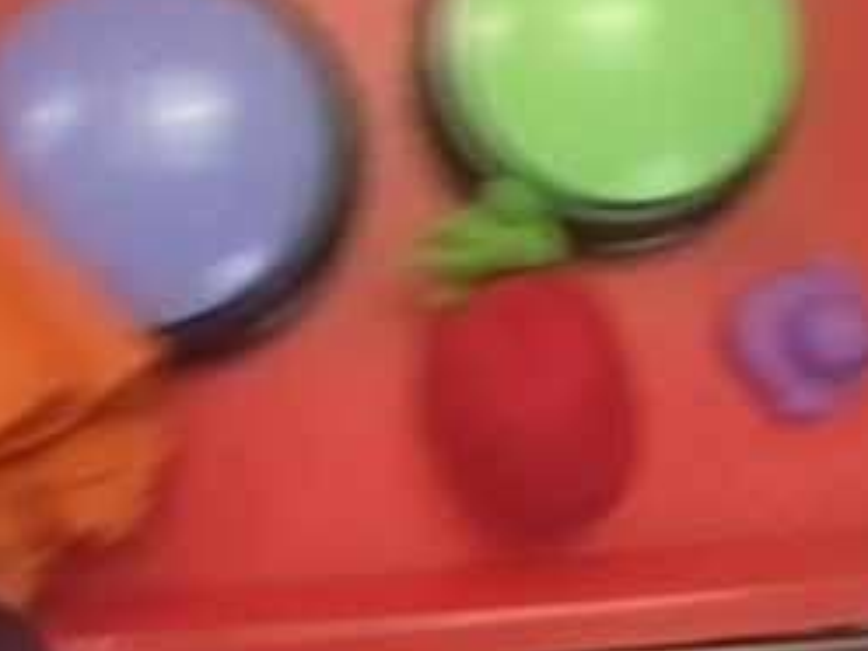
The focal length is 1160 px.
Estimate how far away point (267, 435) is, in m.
0.25
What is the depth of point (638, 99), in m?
0.24
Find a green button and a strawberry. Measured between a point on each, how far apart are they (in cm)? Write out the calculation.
Green button: pixel (617, 26), depth ≈ 23.6 cm
Strawberry: pixel (530, 397), depth ≈ 22.1 cm
Offset across the image ≈ 7.6 cm
Depth offset = 23.6 − 22.1 = 1.5 cm
Total distance = √(offset across the image² + depth offset²) = √(7.6² + 1.5²) = 7.7 cm
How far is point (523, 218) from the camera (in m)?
0.23
